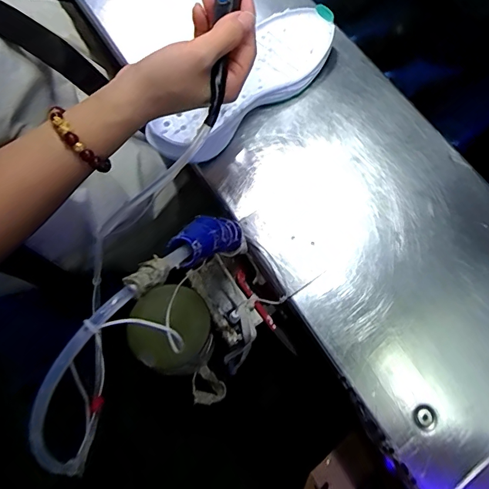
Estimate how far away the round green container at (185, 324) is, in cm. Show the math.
Endpoints: (169, 283), (169, 375)
Real span ≈ 8.8 cm
Span in pixels = 375 - 283 = 92 px
Focal length ≈ 420 px
Distance = focal length · real span / span in pixels = 420 · 8.8 / 92 = 40.2 cm
